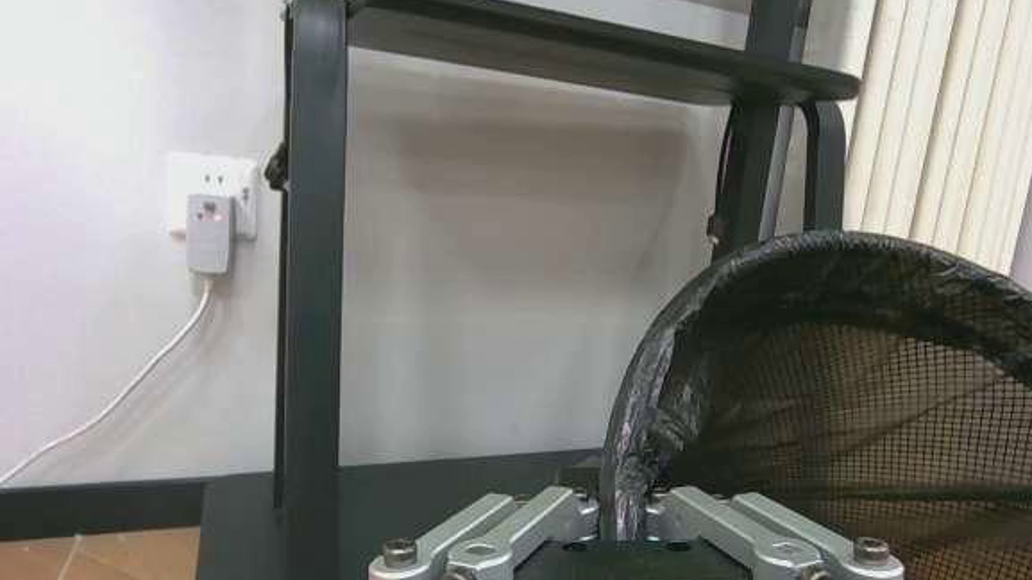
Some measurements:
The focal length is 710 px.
### Point to a plug.
211,219

### Where in the image do you see the bin, and how far from the camera (in cm)?
857,416, 27.6cm

